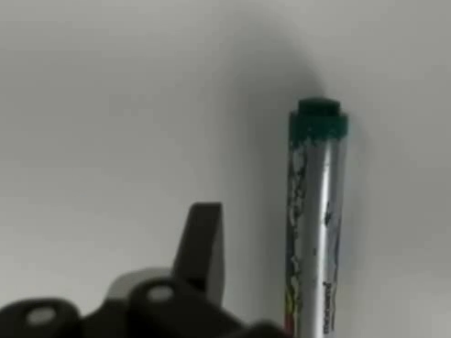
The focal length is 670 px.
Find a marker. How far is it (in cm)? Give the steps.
Pixel: (319, 227)
Edge pixels: (286, 225), (340, 229)
Apparent span = √((340 - 286)² + (229 - 225)²) = 54 px
Real span ≈ 1.8 cm
Depth = focal length × real span / apparent span = 670 × 1.8 / 54 = 22.3 cm
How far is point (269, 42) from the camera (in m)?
0.23
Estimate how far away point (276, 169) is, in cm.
23.9
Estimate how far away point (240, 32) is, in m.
0.23
